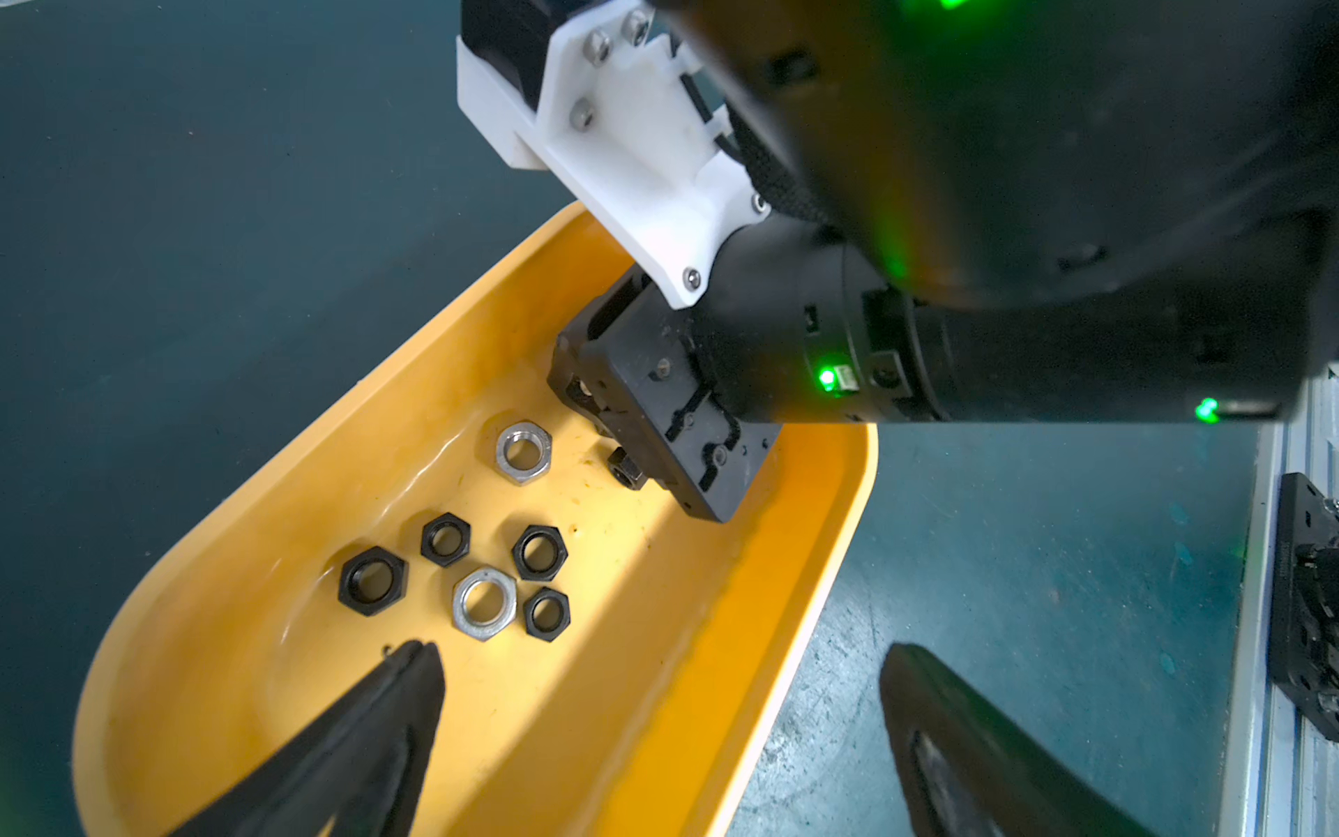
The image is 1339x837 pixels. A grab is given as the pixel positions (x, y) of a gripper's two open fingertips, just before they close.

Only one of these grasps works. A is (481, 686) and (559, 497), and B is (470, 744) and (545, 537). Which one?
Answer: A

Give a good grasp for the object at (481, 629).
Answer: [[479, 674], [545, 499]]

